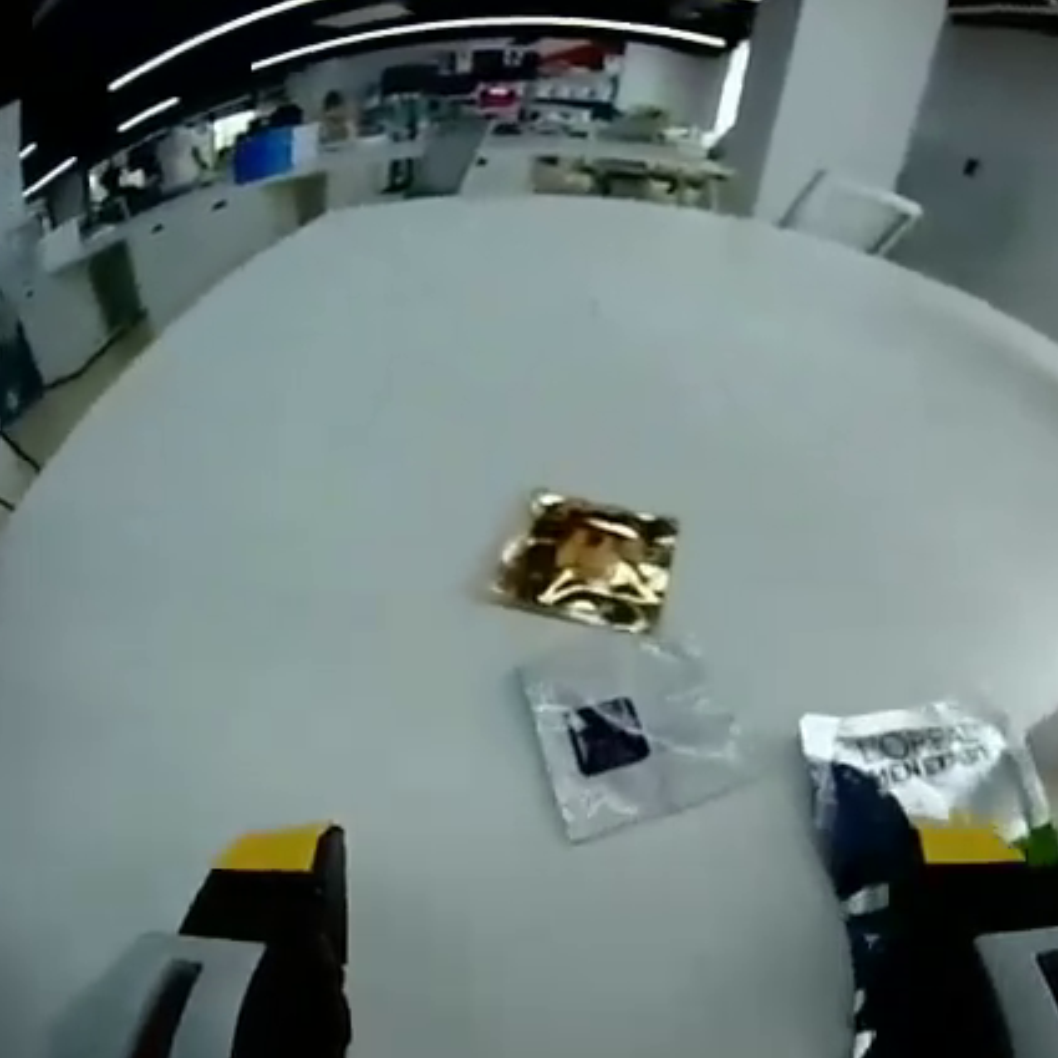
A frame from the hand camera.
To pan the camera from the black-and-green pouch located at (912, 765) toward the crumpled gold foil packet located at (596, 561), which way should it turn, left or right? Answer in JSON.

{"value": "left"}

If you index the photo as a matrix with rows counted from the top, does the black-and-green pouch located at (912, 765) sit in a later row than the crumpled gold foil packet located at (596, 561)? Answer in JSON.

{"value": "yes"}

